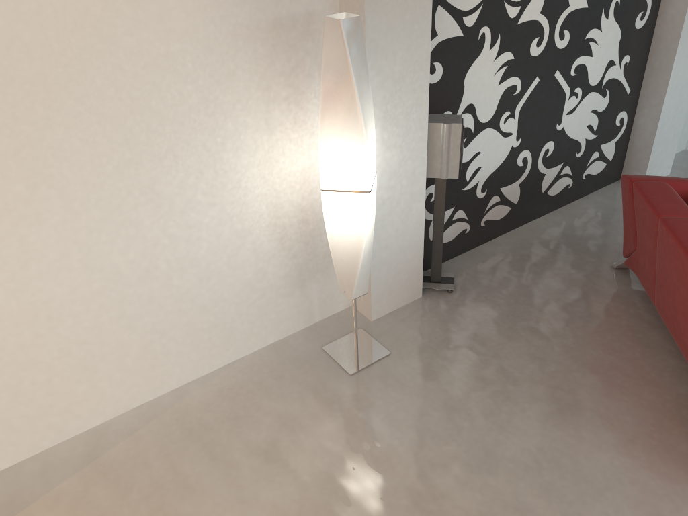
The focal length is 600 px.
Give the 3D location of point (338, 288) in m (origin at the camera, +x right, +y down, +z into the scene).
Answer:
(-0.03, 0.18, 3.57)

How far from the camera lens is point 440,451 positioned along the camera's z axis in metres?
2.74

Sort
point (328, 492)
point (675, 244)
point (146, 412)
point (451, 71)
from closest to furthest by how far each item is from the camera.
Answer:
point (328, 492) → point (675, 244) → point (146, 412) → point (451, 71)

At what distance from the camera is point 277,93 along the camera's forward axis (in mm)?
2770

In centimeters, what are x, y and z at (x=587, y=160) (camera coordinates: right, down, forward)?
(188, -75, 459)

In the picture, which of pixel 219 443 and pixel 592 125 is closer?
pixel 219 443

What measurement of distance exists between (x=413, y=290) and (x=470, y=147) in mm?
965

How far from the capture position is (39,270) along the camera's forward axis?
8.11 feet

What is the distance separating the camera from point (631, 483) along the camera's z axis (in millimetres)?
2564

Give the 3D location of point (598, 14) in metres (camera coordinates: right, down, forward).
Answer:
(1.68, -1.60, 3.92)

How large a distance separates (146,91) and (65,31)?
365 mm

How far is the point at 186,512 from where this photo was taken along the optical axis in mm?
2534

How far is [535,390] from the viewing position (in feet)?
9.97

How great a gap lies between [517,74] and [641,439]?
2.21 m

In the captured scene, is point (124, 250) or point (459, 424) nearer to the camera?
point (124, 250)

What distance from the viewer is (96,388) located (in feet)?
9.43

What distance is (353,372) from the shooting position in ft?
10.5

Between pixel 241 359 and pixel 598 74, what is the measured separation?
10.3 feet

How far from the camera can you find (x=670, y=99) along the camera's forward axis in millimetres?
4539

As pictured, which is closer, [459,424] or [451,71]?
[459,424]

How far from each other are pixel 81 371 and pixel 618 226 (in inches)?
145

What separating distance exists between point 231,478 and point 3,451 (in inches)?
41.7

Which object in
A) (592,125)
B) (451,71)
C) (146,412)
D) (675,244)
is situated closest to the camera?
(675,244)
